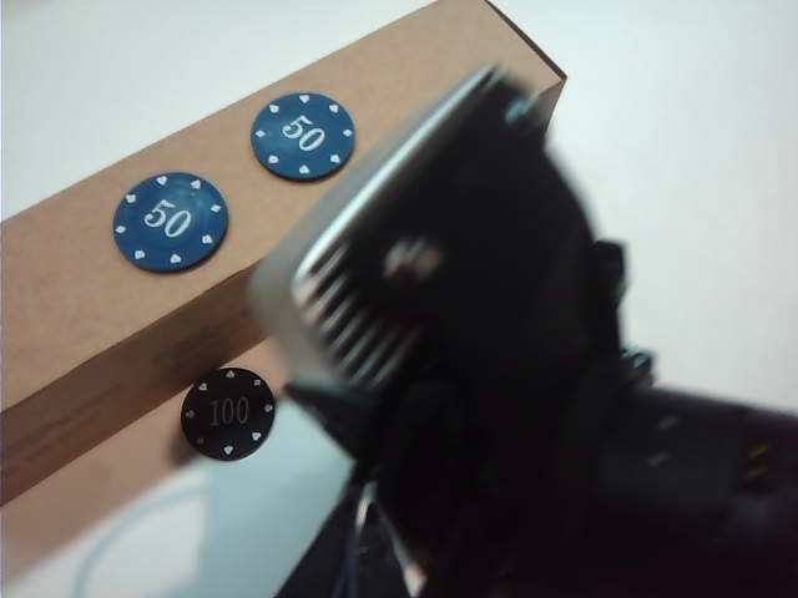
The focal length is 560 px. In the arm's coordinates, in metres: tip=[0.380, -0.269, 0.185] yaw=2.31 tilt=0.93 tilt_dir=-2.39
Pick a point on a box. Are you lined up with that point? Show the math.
Box: at (106, 336)
Where the gripper would land if lowered straight down: (386, 543)
Gap right in the image ≈ -0.092 m
Gap up in the image ≈ 0.059 m
Image right, in the arm's axes = (cos(yaw), sin(yaw)) = (cos(2.31), sin(2.31)) = (-0.674, 0.739)
Image up, in the arm's axes = (-sin(yaw), cos(yaw)) = (-0.739, -0.674)
Move = gap right × image right + gap up × image up = -0.092 × (-0.674, 0.739) + 0.059 × (-0.739, -0.674) = (0.018, -0.108) m
New position = tip + move = (0.380, -0.269) + (0.018, -0.108) = (0.398, -0.377) m
Distance to move = √(0.018² + (-0.108)²) = 0.109 m
Lined up (within 0.02 m)? 0.109 ≥ 0.02, so no
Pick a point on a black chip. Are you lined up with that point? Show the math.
Black chip: at (228, 408)
Where the gripper would land if lowered straight down: (386, 543)
Gap right in the image ≈ -0.069 m
Gap up in the image ≈ 0.052 m
Image right, in the arm's axes = (cos(yaw), sin(yaw)) = (cos(2.31), sin(2.31)) = (-0.674, 0.739)
Image up, in the arm's axes = (-sin(yaw), cos(yaw)) = (-0.739, -0.674)
Move = gap right × image right + gap up × image up = -0.069 × (-0.674, 0.739) + 0.052 × (-0.739, -0.674) = (0.008, -0.086) m
New position = tip + move = (0.380, -0.269) + (0.008, -0.086) = (0.388, -0.355) m
Distance to move = √(0.008² + (-0.086)²) = 0.086 m
Lined up (within 0.02 m)? 0.086 ≥ 0.02, so no
